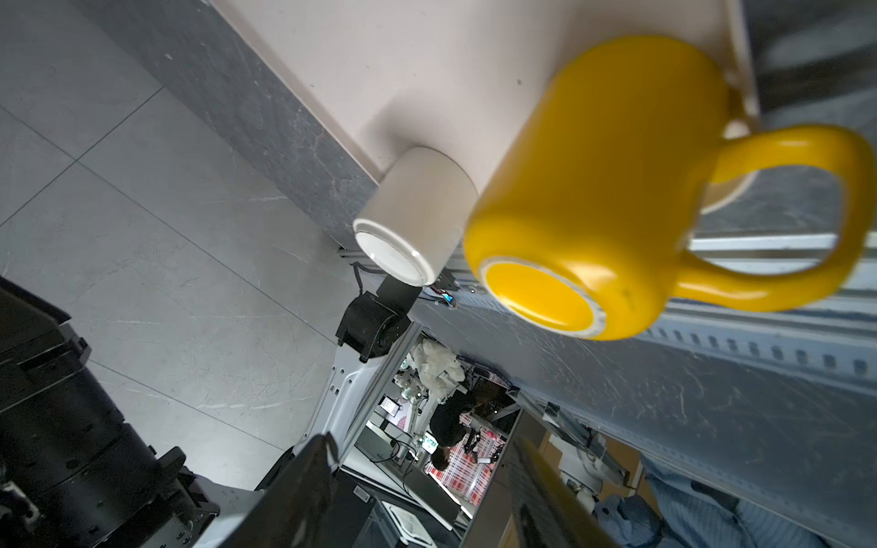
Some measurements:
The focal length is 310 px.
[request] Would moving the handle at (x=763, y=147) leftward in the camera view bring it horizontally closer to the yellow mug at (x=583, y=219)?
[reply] yes
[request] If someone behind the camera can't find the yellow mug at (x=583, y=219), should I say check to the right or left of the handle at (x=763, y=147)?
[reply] left
